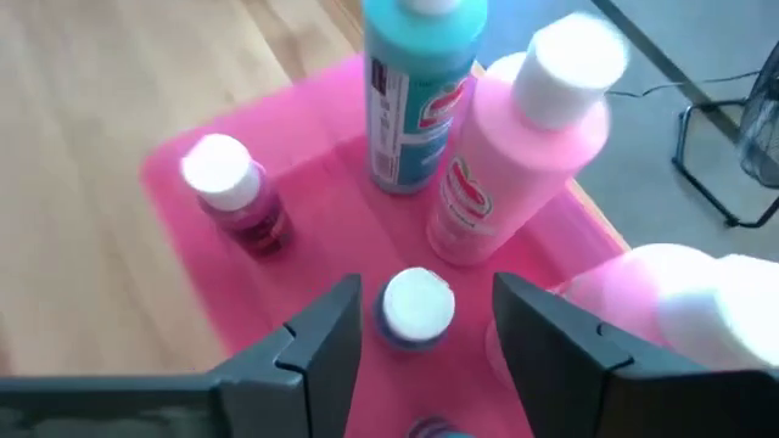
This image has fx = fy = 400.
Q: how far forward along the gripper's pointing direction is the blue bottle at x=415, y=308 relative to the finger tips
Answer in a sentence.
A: The approach-axis offset between the TCP and the blue bottle at x=415, y=308 is 3.0 cm.
